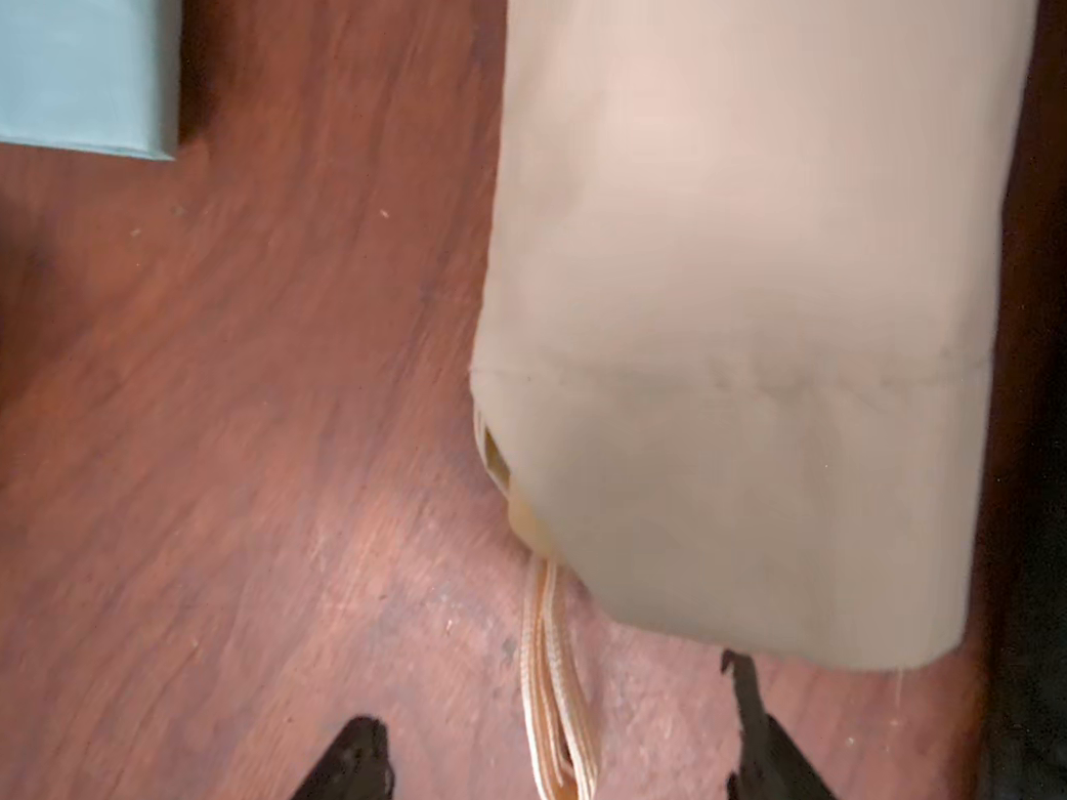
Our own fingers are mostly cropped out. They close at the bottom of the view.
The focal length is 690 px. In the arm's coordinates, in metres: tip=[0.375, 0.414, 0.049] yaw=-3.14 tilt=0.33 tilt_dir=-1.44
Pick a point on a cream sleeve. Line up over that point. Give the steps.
Cream sleeve: pixel (755, 188)
Spot straight below the gripper: (589, 632)
Gap right in the image ~ 0.020 m
Gap up in the image ~ 0.072 m
Image right, in the arm's axes = (cos(yaw), sin(yaw)) = (cos(-3.14), sin(-3.14)) = (-1.000, -0.002)
Image up, in the arm's axes = (-sin(yaw), cos(yaw)) = (0.002, -1.000)
Move = gap right * image right + gap up * image up = 0.020 * (-1.000, -0.002) + 0.072 * (0.002, -1.000) = (-0.020, -0.072) m
New position = tip + move = (0.375, 0.414) + (-0.020, -0.072) = (0.355, 0.342) m
Length of the move = sqrt((-0.020)**2 + (-0.072)**2) = 0.075 m
Lined up before the move (within 0.02 m)? 0.075 >= 0.02, so no
